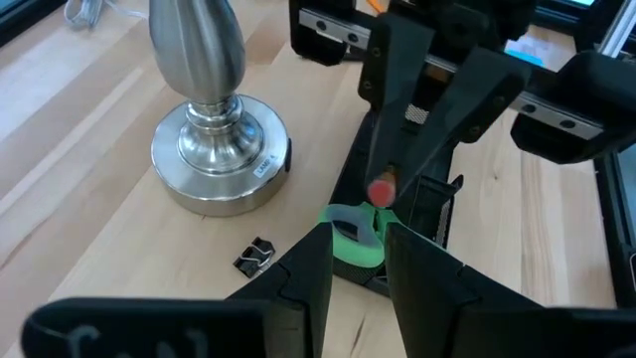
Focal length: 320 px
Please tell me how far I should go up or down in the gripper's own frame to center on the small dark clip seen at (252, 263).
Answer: down: 10.3 cm
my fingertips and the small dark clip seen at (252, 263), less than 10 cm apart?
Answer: no
